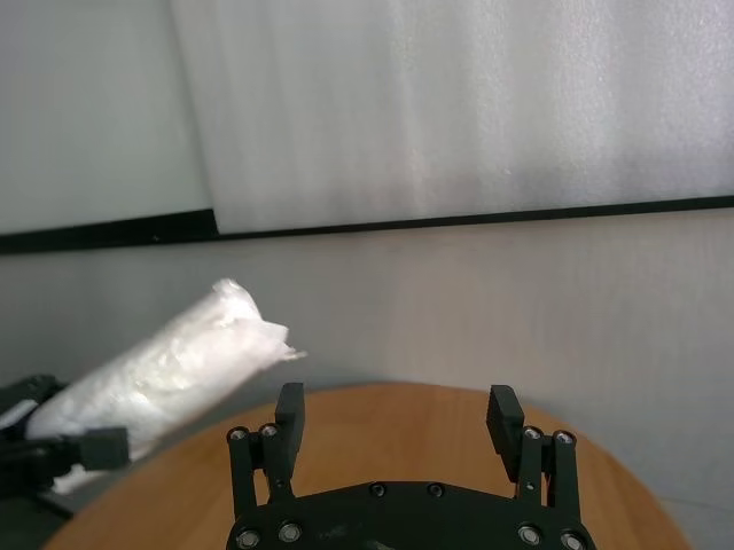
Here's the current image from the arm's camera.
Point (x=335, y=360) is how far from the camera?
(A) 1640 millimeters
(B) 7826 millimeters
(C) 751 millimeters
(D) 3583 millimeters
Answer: (C) 751 millimeters
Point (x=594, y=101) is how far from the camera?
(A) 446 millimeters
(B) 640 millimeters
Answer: (A) 446 millimeters
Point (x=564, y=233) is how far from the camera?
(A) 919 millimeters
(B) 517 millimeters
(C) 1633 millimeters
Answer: (B) 517 millimeters
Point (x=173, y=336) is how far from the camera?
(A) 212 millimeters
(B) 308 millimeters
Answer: (A) 212 millimeters
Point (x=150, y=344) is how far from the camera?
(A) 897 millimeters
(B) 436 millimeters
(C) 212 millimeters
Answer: (C) 212 millimeters
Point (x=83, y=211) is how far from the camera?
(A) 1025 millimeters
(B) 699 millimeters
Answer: (A) 1025 millimeters
